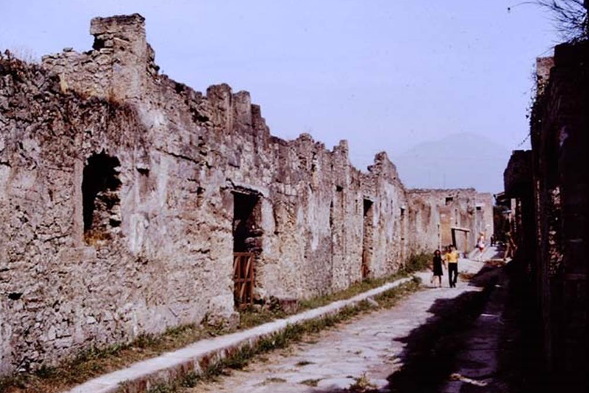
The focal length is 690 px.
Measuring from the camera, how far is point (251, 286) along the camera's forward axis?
1141cm

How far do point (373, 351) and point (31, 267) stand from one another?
479cm

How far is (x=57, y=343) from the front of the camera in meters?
6.34

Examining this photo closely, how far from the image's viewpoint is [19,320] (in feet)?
19.2

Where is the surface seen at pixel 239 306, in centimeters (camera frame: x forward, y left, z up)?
(1098, 88, -175)

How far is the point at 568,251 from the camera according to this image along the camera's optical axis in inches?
205

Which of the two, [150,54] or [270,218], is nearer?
[150,54]

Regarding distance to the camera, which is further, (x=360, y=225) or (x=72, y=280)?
(x=360, y=225)

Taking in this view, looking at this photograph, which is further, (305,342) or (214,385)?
(305,342)

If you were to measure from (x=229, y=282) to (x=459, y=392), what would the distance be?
4623mm

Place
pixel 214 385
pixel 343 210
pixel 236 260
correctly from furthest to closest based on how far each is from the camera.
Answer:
pixel 343 210 → pixel 236 260 → pixel 214 385

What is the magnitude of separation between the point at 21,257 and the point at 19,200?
50 centimetres

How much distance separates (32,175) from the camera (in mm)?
6117

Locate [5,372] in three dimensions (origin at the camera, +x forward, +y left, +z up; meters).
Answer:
(5.64, 2.37, -1.44)

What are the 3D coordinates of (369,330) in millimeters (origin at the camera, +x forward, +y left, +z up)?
(11154, -1213, -2179)

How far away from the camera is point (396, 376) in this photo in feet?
24.1

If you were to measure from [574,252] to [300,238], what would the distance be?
8250mm

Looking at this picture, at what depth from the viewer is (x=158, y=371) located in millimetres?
6490

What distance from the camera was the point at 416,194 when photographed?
38832 mm

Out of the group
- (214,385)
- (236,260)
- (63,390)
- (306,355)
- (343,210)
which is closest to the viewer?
(63,390)

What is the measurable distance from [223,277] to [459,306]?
577 cm

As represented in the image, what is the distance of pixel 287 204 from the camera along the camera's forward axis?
1257cm

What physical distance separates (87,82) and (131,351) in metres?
3.05
